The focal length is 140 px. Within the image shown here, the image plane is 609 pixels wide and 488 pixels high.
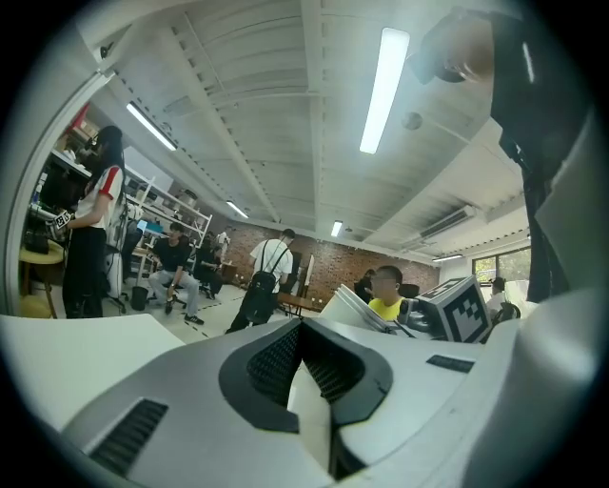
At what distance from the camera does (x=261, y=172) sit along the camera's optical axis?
2873mm

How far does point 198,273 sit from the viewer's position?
109.99 inches

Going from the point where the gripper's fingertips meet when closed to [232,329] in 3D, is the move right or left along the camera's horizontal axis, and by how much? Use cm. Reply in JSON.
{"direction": "left", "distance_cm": 91.1}

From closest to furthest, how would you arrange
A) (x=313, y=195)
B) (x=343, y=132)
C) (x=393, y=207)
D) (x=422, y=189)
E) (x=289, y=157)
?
(x=343, y=132), (x=422, y=189), (x=289, y=157), (x=393, y=207), (x=313, y=195)

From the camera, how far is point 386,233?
4.052 meters

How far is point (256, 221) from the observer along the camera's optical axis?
5.467m

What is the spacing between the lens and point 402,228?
11.421 feet

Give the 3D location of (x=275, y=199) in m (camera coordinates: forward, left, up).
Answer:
(3.973, 0.823, 1.290)

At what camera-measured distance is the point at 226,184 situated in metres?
3.663

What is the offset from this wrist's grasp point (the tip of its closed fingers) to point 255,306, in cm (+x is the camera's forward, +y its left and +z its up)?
(132.4, 53.1, -61.1)

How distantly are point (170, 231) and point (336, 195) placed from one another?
10.007 ft

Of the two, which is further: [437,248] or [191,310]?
[437,248]

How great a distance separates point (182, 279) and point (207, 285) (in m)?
1.478

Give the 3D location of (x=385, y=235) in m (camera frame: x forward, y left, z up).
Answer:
(4.260, -2.623, 0.283)

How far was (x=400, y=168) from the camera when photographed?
5.860ft

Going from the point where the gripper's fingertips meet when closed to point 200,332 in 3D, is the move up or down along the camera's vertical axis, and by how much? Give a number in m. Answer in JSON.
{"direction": "down", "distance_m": 1.114}

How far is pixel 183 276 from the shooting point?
171.6cm

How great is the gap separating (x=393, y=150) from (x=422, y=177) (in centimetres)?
72.3

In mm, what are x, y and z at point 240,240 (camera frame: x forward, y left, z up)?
(5326, 2488, 157)

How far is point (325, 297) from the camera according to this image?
4673 mm

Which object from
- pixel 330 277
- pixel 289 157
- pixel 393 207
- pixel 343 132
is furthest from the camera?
pixel 330 277

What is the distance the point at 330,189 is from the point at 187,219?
3.901 m

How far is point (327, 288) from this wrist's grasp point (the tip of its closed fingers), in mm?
4914

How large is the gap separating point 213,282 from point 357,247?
4.520 meters

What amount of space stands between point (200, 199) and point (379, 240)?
6.012 metres

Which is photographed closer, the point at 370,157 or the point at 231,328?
the point at 231,328

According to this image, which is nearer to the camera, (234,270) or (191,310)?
(191,310)
